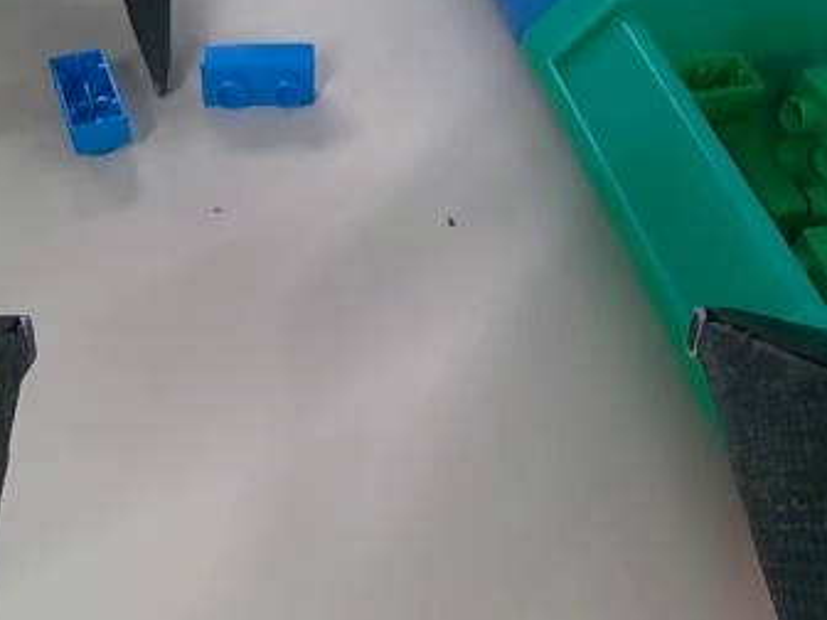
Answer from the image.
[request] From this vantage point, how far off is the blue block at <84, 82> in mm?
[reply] 262 mm
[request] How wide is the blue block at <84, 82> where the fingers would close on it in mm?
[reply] 15 mm
